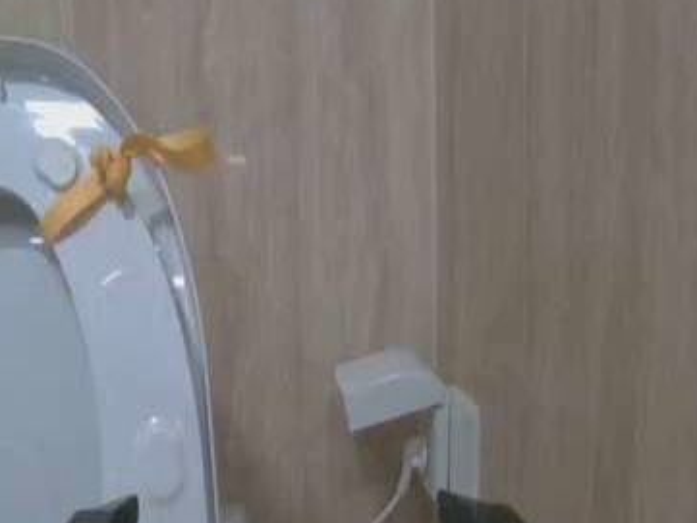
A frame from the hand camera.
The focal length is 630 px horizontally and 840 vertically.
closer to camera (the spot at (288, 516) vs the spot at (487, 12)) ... the spot at (487, 12)
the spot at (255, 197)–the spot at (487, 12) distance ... 12 inches
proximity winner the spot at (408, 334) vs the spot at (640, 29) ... the spot at (640, 29)
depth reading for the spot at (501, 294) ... 25 inches
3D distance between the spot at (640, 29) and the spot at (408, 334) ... 18 inches
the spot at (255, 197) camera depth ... 31 inches
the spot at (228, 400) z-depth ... 31 inches
